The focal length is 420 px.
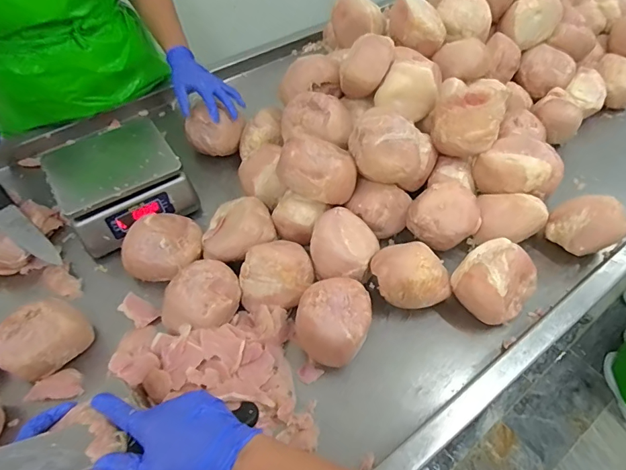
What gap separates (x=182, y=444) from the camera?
41.8cm

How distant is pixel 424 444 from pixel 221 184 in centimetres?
67.7

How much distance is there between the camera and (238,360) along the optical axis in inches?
26.07

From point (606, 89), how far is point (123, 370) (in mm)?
1259

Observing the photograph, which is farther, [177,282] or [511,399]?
[511,399]

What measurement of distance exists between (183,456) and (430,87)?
0.725 meters

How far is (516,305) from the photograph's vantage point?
27.28 inches

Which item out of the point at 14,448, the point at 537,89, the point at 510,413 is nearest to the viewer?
the point at 14,448

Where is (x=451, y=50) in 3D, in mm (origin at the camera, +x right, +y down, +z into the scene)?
(292, -389, 884)

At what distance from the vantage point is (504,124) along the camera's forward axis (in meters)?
0.921

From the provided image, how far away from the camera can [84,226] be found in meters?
0.808

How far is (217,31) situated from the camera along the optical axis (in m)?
1.513

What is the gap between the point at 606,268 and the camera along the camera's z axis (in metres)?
0.720

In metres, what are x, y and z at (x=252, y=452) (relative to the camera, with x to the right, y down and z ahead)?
(-0.057, 0.208, 0.409)

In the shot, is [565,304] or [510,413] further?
[510,413]

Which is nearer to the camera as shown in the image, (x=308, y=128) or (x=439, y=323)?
(x=439, y=323)

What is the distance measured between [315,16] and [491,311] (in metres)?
1.521

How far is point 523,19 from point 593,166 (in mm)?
377

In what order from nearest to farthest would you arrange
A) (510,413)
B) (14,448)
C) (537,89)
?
(14,448) → (537,89) → (510,413)

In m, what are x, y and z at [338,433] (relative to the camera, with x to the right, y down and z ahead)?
(0.038, 0.290, 0.620)

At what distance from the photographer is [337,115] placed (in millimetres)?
815

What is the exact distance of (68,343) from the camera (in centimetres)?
68.0

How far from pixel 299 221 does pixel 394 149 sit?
21.2 centimetres
